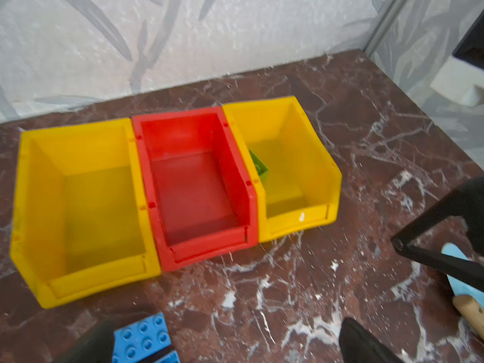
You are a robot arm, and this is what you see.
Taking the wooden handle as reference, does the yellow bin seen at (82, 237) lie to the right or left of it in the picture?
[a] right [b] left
b
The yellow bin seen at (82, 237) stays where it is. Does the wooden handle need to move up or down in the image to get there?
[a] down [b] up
b
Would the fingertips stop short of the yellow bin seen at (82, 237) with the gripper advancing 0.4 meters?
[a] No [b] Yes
a
